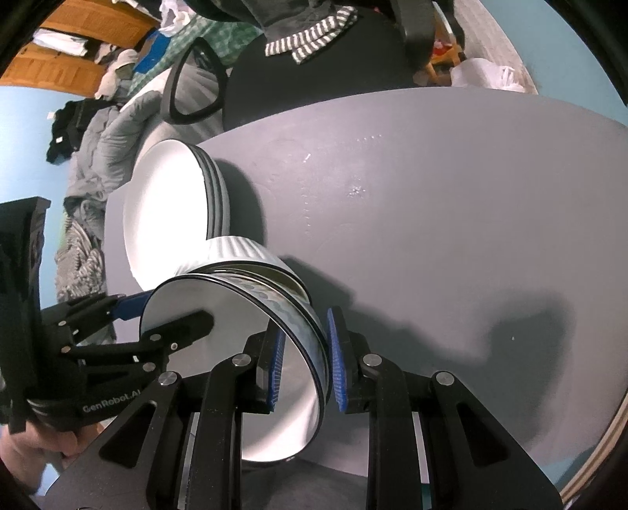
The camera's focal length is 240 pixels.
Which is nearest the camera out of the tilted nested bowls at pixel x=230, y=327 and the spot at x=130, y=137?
The tilted nested bowls at pixel x=230, y=327 is in front.
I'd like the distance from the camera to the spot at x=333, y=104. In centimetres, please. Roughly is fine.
It's 17 cm away.
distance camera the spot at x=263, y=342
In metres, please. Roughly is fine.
It's about 0.09 m away.
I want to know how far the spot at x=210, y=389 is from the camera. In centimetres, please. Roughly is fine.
About 6 cm.
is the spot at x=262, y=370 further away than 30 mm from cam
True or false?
true
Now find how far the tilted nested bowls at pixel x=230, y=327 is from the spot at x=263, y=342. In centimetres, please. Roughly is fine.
About 7 cm, straight-line.
